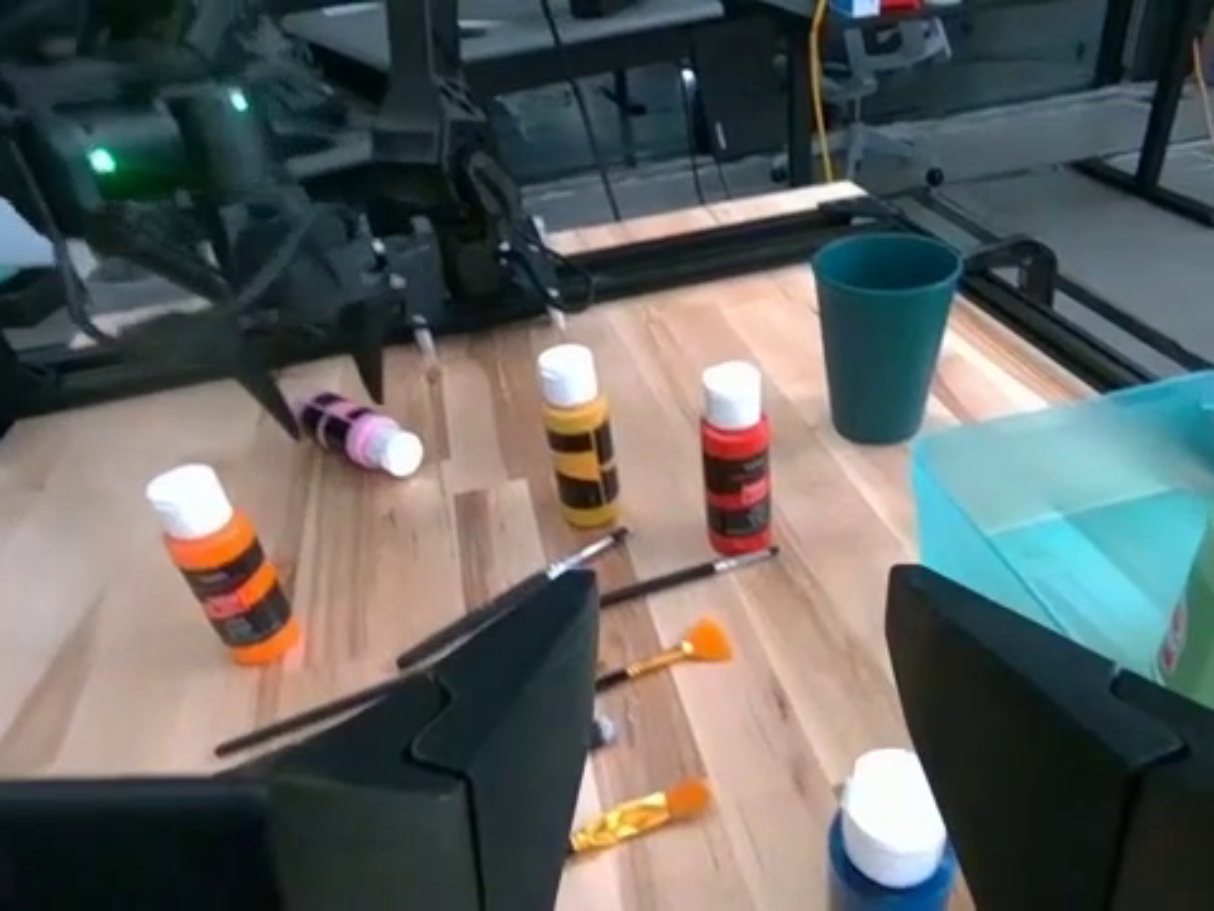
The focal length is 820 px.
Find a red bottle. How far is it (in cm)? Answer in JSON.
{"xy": [732, 383], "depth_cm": 37.8}
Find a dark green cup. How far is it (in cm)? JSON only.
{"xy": [906, 304], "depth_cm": 42.9}
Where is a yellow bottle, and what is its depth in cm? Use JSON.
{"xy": [575, 403], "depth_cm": 41.2}
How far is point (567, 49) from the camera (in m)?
1.00
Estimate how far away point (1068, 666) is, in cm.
7.5
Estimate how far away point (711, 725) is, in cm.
34.5
